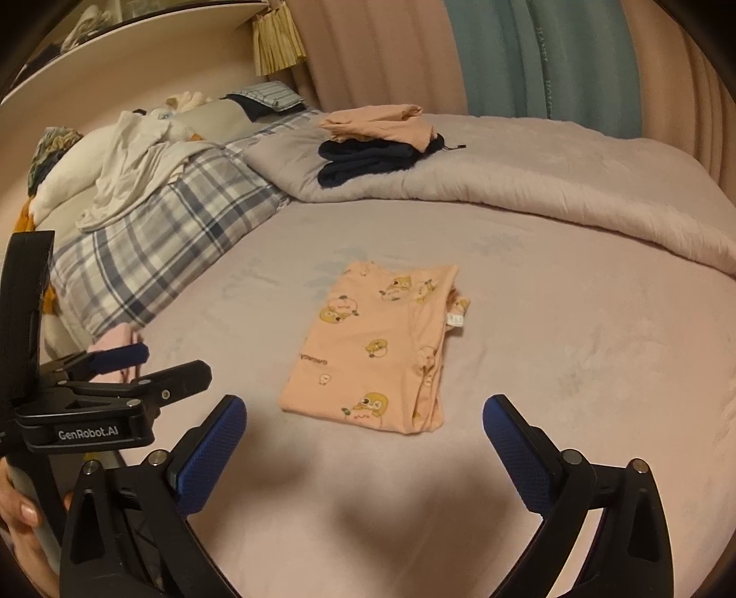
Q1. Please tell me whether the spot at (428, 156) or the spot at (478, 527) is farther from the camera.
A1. spot at (428, 156)

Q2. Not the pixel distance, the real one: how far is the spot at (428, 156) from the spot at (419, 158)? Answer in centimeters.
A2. 2.2

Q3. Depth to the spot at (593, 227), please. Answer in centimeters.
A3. 39.4

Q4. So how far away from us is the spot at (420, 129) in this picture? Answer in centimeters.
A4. 55.9

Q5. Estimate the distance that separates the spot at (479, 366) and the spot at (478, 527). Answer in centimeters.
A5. 16.5

